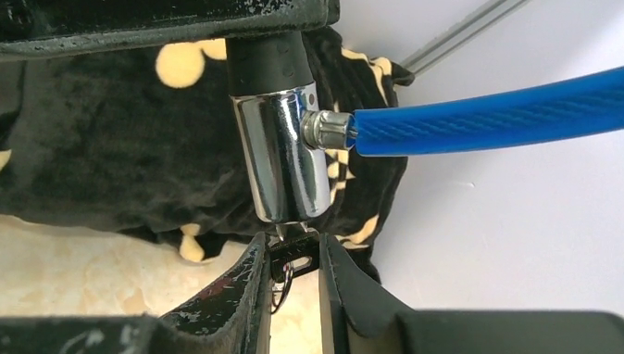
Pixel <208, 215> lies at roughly 0.460 metres from the camera.
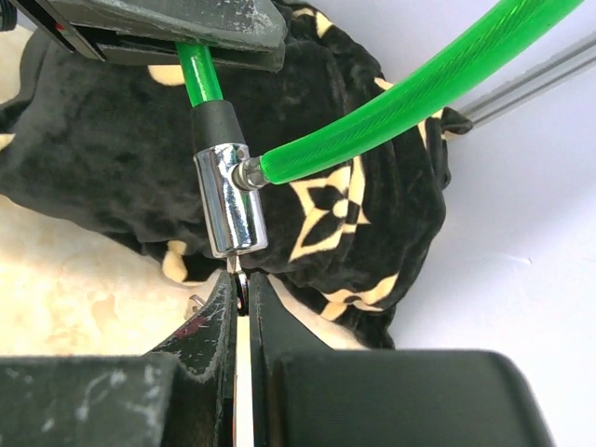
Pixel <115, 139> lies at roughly 0.336 metres from the camera.
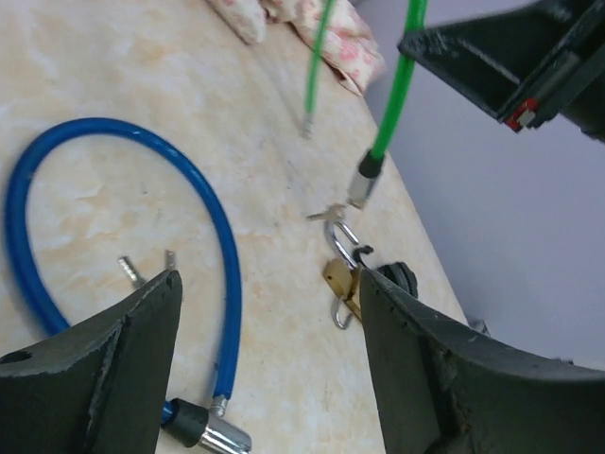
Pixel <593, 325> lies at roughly 0.748 metres from the camera.
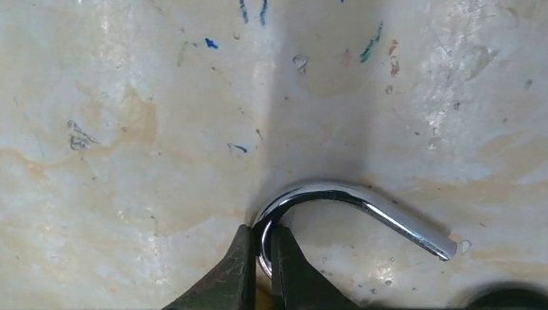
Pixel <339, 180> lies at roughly 0.133 metres from the camera.
